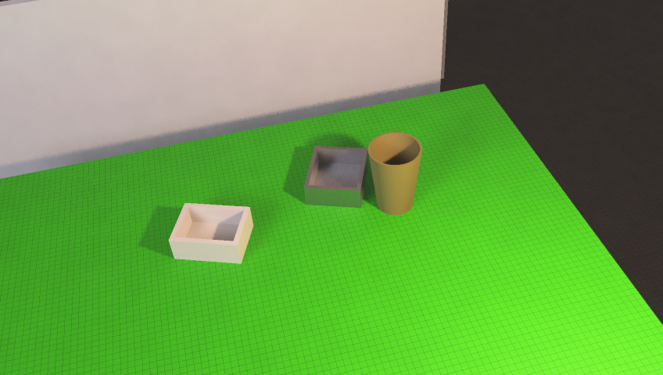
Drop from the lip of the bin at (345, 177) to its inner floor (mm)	31
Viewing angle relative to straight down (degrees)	48
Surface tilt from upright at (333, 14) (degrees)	0
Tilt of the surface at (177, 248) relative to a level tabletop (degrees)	90
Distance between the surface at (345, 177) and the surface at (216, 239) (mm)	236
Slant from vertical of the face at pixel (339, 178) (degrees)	90
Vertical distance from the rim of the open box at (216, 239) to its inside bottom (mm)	33
